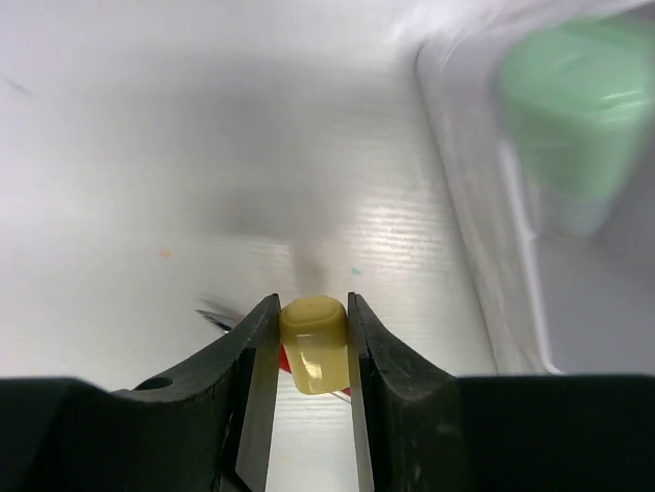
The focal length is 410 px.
- In this picture, how far from the camera is the spot at pixel [39, 373] (inches)? Answer in JSON.
- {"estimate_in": 7.9}
- Say the depth of the spot at pixel [377, 376]. [inches] Answer in JSON.
- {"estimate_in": 3.0}
- Distance from camera: which is greater, the spot at pixel [121, 191] or the spot at pixel [48, 328]? Answer in JSON.
- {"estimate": "spot at pixel [48, 328]"}
- how far away is the spot at pixel [403, 222] from the camera in this shot
[inches] Answer in JSON.
- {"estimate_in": 6.9}
- what is distance between the spot at pixel [403, 222] and the spot at pixel [377, 376]
[inches] Answer in JSON.
- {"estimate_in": 4.2}
- Report the point-to-point distance between the spot at pixel [48, 328] and the spot at pixel [121, 191]. [inches] Answer in JSON.
- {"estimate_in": 3.2}
- Which is the far one, the spot at pixel [621, 232] or the spot at pixel [496, 350]? Answer in JSON.
- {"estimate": "spot at pixel [496, 350]"}
